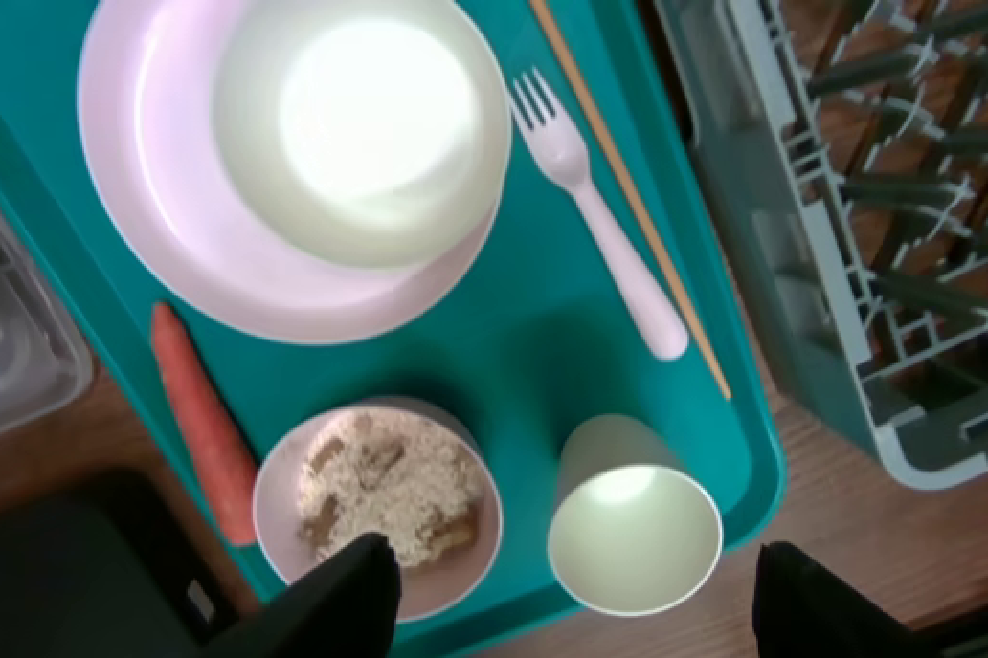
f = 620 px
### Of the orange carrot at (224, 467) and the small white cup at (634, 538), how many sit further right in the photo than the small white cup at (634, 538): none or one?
None

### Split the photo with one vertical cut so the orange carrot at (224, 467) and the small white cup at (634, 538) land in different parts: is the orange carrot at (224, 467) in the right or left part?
Left

